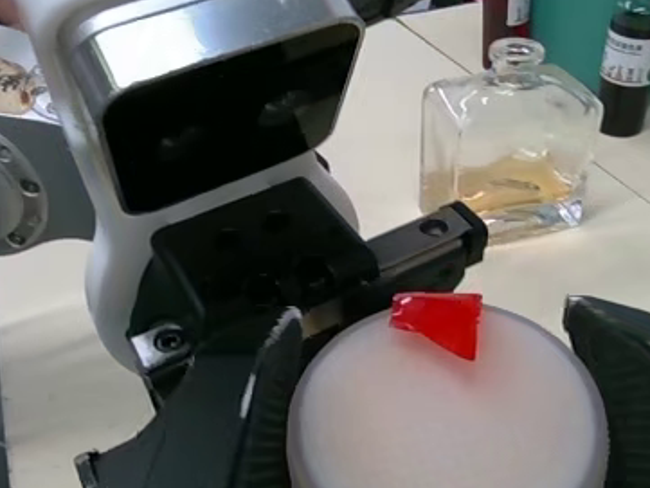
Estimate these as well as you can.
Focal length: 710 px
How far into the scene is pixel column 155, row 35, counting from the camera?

Roughly 3.7 inches.

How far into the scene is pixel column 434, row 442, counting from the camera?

Roughly 3.1 inches.

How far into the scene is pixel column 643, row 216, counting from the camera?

Roughly 17.1 inches.

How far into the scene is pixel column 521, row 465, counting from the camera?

Roughly 2.9 inches.

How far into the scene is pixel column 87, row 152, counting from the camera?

Roughly 4.3 inches.

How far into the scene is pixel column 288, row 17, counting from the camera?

Roughly 3.9 inches.

